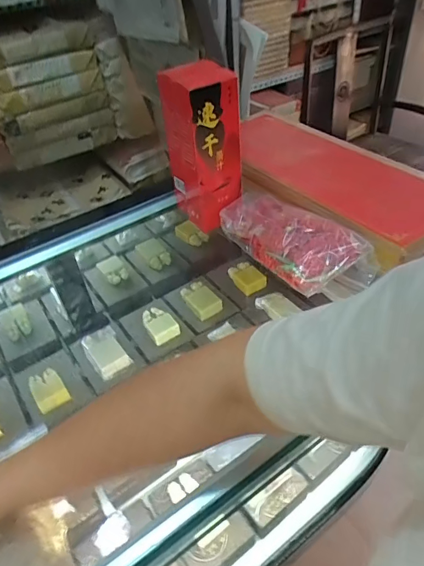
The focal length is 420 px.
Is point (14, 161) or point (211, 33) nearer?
point (211, 33)

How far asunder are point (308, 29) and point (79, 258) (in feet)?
4.010

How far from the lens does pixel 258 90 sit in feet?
5.195

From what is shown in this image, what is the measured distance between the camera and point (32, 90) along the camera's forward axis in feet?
3.476

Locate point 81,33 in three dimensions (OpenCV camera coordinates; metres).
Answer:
(-0.328, -0.625, 1.043)

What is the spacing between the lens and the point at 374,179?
2.116ft

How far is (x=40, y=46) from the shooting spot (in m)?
1.009

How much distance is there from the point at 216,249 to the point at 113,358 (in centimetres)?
37.0

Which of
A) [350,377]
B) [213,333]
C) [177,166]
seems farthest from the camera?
[213,333]

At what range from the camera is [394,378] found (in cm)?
19.8

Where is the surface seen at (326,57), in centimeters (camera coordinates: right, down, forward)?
(47.1, -92.5, 171.0)

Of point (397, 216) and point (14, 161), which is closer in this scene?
point (397, 216)

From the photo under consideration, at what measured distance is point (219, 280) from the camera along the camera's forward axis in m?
0.908

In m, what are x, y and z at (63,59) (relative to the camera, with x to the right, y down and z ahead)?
(-0.371, -0.558, 1.038)

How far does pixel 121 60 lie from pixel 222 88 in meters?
0.719

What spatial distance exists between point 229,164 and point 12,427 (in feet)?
1.821

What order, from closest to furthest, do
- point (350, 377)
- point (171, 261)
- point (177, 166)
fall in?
point (350, 377), point (177, 166), point (171, 261)

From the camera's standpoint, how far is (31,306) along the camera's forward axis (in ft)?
3.029

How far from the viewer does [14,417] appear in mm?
706

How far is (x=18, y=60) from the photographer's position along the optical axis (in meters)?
1.004

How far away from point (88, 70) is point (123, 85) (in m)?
0.119

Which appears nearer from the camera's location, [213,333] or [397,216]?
[397,216]

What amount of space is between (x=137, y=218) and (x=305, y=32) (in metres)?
1.231
